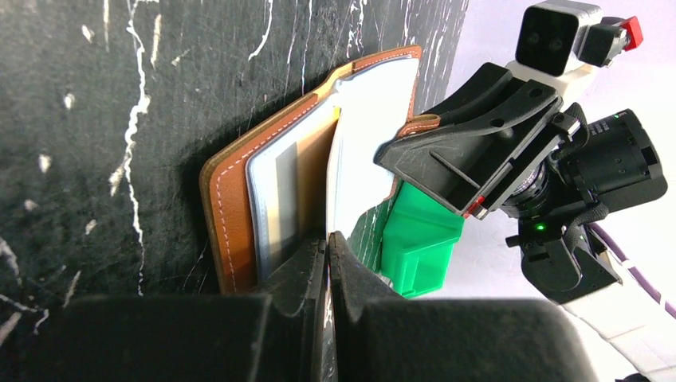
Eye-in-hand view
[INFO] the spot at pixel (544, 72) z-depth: 0.246 metres.
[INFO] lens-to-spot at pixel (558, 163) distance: 0.281 metres.
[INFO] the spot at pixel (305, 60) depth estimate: 0.122 metres.
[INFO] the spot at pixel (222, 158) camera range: 0.085 metres.
